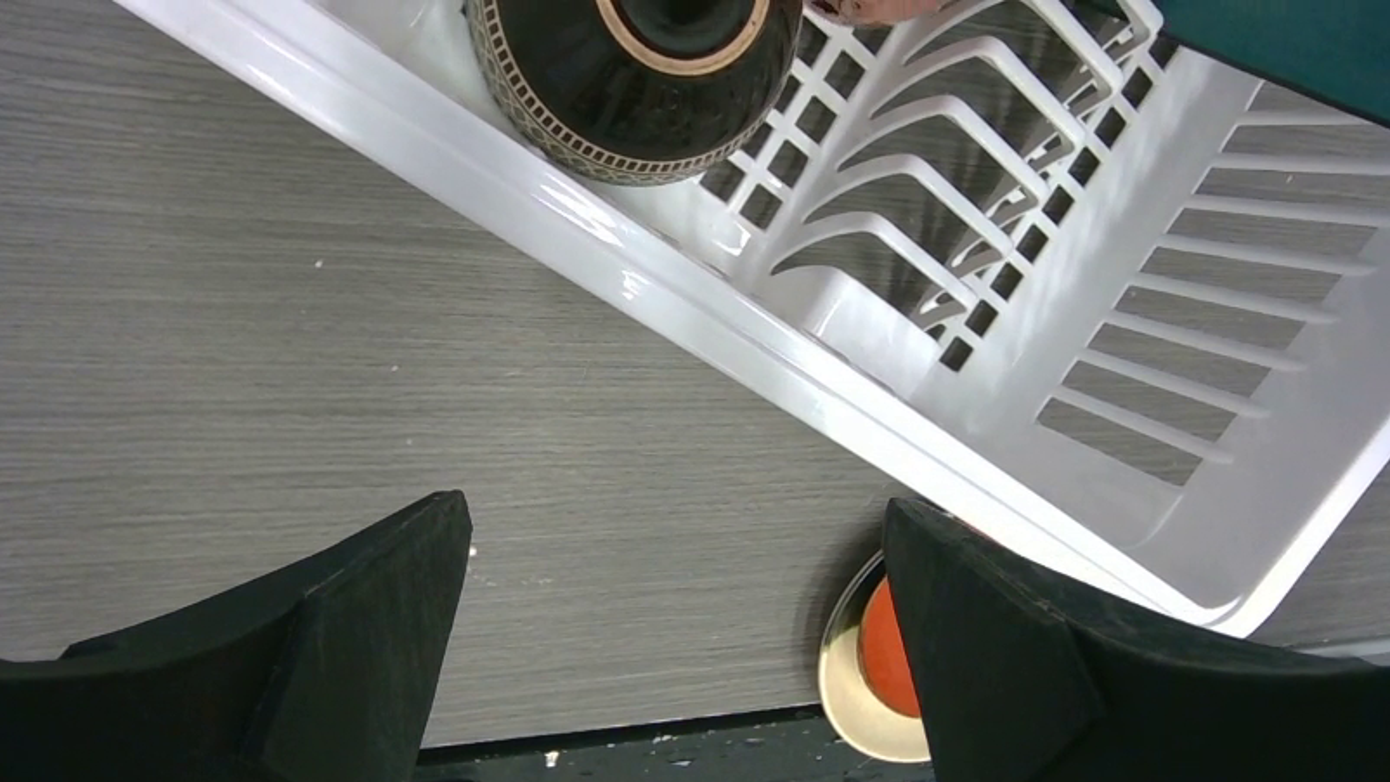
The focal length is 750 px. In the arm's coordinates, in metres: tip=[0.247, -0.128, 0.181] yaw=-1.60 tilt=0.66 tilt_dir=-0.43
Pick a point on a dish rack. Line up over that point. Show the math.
Dish rack: at (1051, 312)
Where the gripper would land: (555, 357)
Offset right in the image: about 0.231 m
Offset up in the image: about 0.012 m
Image right, in the arm's axes = (cos(yaw), sin(yaw)) = (cos(-1.60), sin(-1.60)) = (-0.029, -1.000)
Image up, in the arm's axes = (-sin(yaw), cos(yaw)) = (1.000, -0.029)
Move = offset right * image right + offset up * image up = 0.231 * (-0.029, -1.000) + 0.012 * (1.000, -0.029) = (0.005, -0.231) m
New position = tip + move = (0.247, -0.128) + (0.005, -0.231) = (0.252, -0.359) m
Length of the move = sqrt(0.005^2 + (-0.231)^2) = 0.231 m
Lined up before moving (within 0.02 m)? 0.231 >= 0.02, so no
